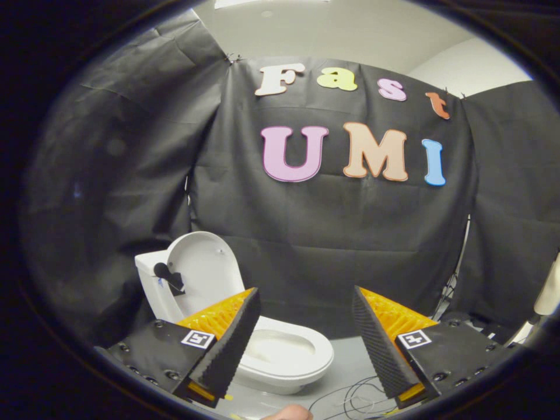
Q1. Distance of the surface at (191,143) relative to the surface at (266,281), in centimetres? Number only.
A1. 83.1

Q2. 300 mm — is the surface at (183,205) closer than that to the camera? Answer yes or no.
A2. no

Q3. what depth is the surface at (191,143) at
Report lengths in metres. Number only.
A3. 0.793

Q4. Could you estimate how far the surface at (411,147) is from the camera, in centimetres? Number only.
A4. 74.6

